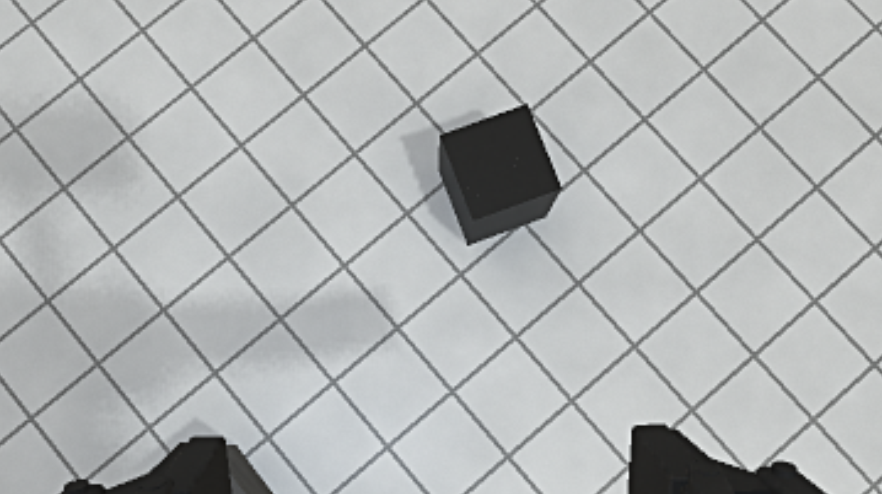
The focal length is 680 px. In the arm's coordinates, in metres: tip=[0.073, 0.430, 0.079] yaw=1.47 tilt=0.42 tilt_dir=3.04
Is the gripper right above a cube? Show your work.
Cube: pixel (497, 173)
Going straight down, the gripper lands at: (429, 446)
Gap right in the image ≈ 0.035 m
Gap up in the image ≈ 0.122 m
Image right, in the arm's axes = (cos(yaw), sin(yaw)) = (cos(1.47), sin(1.47)) = (0.101, 0.995)
Image up, in the arm's axes = (-sin(yaw), cos(yaw)) = (-0.995, 0.101)
Move = gap right · image right + gap up · image up = 0.035 · (0.101, 0.995) + 0.122 · (-0.995, 0.101) = (-0.118, 0.047) m
Goal = tip + move = (0.073, 0.430) + (-0.118, 0.047) = (-0.045, 0.477) m
Distance to move = √((-0.118)² + 0.047²) = 0.127 m
Lined up (within 0.02 m)? 0.127 ≥ 0.02, so no
